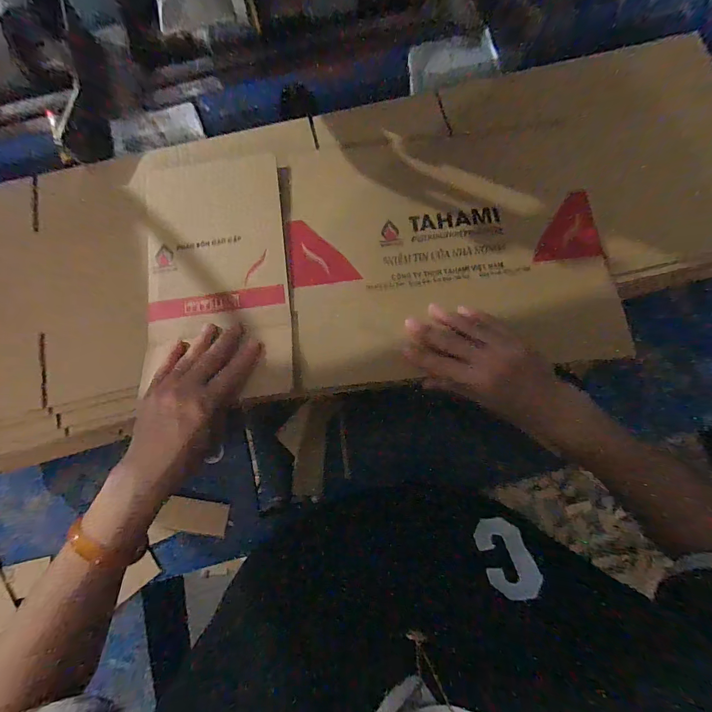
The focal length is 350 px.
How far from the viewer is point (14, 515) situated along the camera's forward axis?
421mm

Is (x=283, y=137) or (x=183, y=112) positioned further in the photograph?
(x=183, y=112)

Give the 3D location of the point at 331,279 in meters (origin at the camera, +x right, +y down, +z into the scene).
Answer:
(-0.025, -0.081, 0.371)

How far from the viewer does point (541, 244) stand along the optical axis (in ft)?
1.22

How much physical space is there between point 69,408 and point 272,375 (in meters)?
0.22

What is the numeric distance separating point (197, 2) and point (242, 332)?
39.6 cm

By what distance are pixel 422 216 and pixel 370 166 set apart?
0.08 m

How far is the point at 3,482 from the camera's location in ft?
1.38

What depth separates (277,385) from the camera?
0.34 m

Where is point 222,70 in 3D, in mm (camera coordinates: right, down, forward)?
(-164, -351, 435)

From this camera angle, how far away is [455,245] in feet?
1.23

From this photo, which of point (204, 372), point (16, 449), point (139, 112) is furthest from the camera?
point (139, 112)

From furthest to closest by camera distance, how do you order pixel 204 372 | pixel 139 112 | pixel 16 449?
pixel 139 112 → pixel 16 449 → pixel 204 372

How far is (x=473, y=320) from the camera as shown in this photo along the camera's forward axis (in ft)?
1.11

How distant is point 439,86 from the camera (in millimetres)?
445

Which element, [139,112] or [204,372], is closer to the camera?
[204,372]

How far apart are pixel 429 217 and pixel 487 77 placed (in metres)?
0.22

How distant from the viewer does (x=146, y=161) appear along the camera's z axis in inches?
15.85

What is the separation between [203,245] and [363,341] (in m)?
0.20

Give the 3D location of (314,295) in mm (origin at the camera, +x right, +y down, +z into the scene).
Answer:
(-44, -62, 368)

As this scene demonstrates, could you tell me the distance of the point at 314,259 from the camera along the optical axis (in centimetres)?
37.5

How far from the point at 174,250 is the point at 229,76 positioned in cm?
24.3
